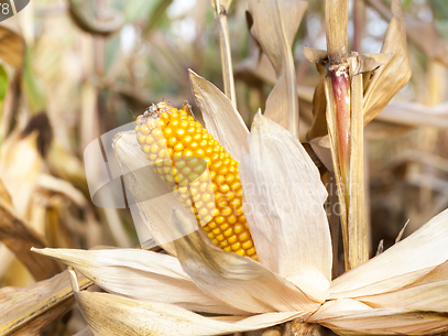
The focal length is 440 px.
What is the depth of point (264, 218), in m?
0.320
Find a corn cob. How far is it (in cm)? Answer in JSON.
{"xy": [193, 174], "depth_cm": 33.8}
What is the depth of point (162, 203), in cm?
37.5
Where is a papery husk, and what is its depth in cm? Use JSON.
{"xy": [160, 318], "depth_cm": 30.7}
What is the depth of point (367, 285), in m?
0.332
